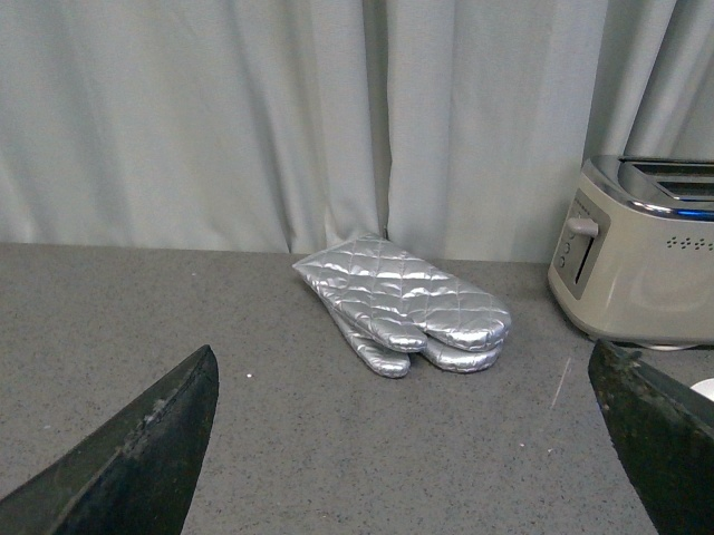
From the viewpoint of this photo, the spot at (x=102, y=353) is 498 millimetres away.
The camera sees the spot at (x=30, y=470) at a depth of 375 millimetres.
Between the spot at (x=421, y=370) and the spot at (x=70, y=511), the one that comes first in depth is the spot at (x=70, y=511).
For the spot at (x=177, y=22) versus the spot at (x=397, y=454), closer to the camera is the spot at (x=397, y=454).
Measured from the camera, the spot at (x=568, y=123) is 563 millimetres away.
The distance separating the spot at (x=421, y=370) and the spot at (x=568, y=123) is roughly 366 millimetres.
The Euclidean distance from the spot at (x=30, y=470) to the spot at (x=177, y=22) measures 495 millimetres.
